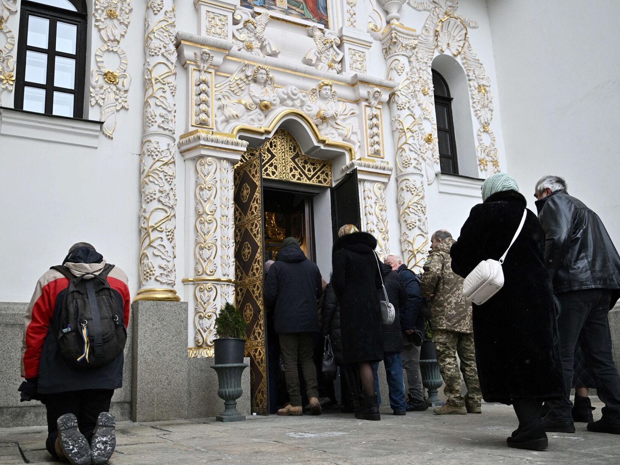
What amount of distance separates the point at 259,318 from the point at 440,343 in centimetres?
231

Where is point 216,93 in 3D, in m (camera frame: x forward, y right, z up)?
(8.11, -1.24, 1.84)

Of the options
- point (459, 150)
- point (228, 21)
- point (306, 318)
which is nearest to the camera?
point (306, 318)

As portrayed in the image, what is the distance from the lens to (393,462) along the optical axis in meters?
3.18

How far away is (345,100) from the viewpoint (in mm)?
9252

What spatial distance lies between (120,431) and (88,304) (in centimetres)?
231

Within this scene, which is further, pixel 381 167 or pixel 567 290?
pixel 381 167

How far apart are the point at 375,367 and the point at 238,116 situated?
152 inches

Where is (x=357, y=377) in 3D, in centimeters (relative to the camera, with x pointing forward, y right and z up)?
(665, 51, -157)

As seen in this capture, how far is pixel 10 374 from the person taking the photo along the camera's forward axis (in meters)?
6.08

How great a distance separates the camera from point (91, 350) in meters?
3.53

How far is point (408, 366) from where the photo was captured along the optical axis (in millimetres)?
7201

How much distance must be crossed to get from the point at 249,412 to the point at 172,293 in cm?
163

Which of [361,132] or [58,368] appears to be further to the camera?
[361,132]

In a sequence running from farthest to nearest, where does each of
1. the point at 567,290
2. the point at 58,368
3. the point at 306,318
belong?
the point at 306,318, the point at 567,290, the point at 58,368

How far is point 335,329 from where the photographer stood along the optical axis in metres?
6.55

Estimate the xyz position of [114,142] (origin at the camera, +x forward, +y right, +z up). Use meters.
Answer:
(7.43, -2.37, 1.09)

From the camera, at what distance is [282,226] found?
10795 millimetres

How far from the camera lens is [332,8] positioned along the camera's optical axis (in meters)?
9.53

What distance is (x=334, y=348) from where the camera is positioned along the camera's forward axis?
6.53 meters

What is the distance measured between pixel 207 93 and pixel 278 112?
107cm

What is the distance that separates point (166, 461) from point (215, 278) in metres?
4.07

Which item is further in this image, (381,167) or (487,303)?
(381,167)
